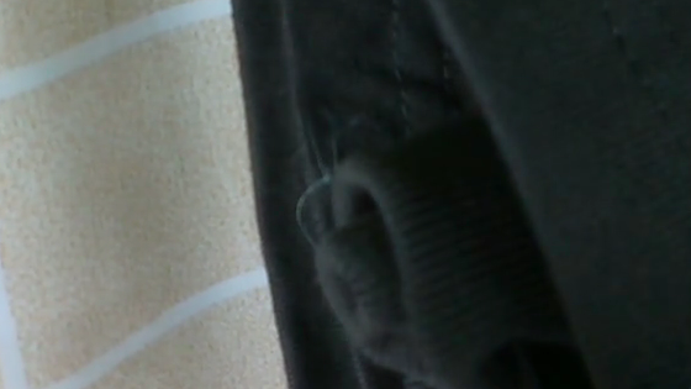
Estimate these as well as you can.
Q1. depth from camera for the point at [254, 384]
A1. 0.159 m.

Q2. Does the gap between the lens and the point at [170, 255] exceed 0.1 m? Answer yes or no.
A2. Yes.

Q3. Which one is less deep in the scene, the point at [528, 35] or the point at [38, 372]?
A3. The point at [528, 35].

Q4. Distance from camera to the point at [674, 252]: does it exceed 0.06 m? Answer yes or no.
A4. Yes.

